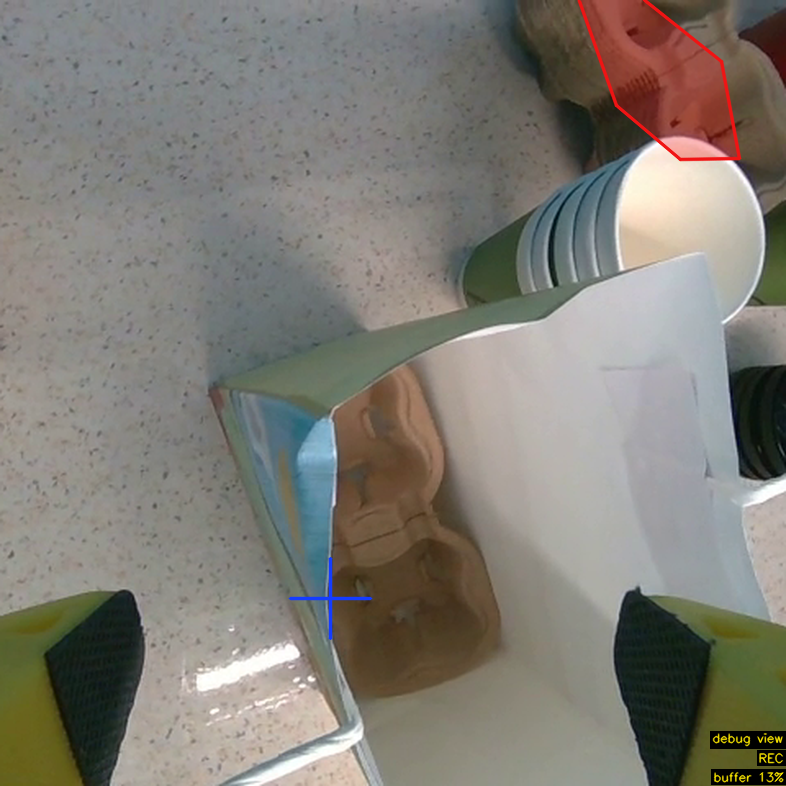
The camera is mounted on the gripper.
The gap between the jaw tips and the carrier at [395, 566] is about 29.6 cm.
